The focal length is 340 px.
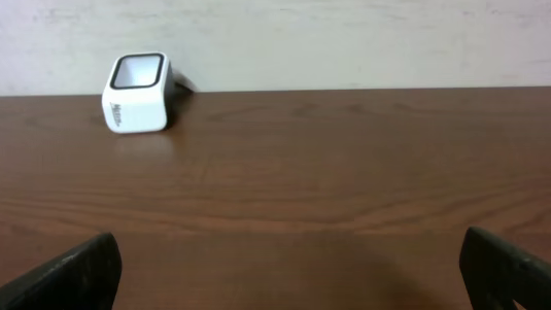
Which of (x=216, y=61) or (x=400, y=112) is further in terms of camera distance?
(x=216, y=61)

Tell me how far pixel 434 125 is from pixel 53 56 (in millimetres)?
651

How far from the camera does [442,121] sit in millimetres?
486

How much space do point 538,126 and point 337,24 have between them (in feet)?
1.104

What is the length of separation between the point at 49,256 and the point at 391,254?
0.306 metres

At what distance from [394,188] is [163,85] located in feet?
1.144

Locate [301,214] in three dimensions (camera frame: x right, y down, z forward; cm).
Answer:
(2.6, 6.0, 33.7)

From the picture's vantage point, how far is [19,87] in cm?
63.0

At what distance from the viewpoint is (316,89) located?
61.0cm

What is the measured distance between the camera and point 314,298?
0.852 ft

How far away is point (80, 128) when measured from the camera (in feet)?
1.719

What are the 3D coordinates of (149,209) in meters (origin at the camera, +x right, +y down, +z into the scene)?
(-0.131, 0.057, 0.357)

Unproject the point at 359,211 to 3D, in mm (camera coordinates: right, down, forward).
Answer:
(85, 57, 336)

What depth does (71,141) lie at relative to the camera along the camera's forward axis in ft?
1.601

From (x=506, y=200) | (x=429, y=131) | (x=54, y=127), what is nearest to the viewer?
(x=506, y=200)

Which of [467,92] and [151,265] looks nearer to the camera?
[151,265]

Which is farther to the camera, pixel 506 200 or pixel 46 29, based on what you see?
pixel 46 29

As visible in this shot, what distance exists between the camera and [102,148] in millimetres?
467

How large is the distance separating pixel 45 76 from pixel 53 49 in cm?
5.8

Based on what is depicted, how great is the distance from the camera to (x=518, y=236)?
0.969 feet

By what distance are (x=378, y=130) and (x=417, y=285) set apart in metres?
0.253

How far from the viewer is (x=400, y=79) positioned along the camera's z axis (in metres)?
0.594

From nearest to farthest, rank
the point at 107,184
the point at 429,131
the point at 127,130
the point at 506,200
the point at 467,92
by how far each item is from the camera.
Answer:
1. the point at 506,200
2. the point at 107,184
3. the point at 429,131
4. the point at 127,130
5. the point at 467,92
